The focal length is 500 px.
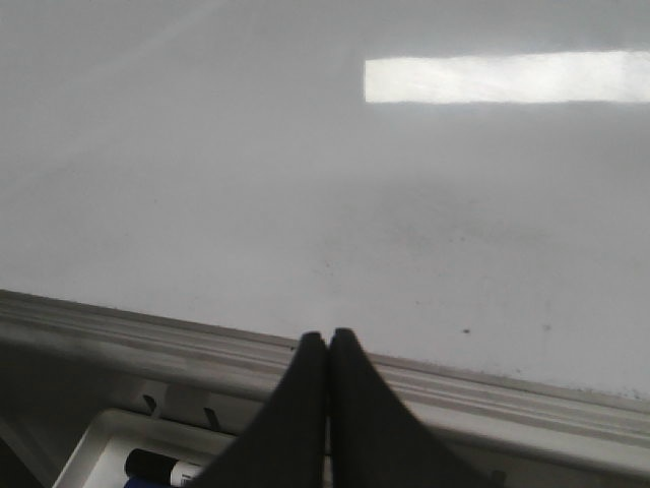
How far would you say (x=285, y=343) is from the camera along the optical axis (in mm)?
182

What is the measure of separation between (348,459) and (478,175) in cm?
13.2

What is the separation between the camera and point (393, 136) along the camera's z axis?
0.188 m

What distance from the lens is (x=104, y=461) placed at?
0.298 metres

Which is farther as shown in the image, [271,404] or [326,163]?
[326,163]

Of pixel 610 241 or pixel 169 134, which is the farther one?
pixel 169 134

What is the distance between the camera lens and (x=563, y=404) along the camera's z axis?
16.2 cm

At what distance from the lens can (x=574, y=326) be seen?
0.165 metres

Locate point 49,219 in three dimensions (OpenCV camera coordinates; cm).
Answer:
(-11.9, -0.6, 21.3)

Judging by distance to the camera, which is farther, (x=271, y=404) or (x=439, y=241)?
(x=439, y=241)

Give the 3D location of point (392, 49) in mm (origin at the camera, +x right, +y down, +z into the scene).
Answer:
(25, -72, 196)

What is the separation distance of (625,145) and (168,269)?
17.3 cm

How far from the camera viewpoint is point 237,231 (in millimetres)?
195

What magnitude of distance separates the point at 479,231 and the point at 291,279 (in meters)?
0.070

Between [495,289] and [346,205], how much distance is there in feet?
0.199

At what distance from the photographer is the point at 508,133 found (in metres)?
0.180

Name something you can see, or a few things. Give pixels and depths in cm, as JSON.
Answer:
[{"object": "white tray", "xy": [103, 438], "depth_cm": 30.6}, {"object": "spare marker", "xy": [164, 471], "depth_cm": 28.9}]

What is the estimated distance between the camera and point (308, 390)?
8.6 centimetres
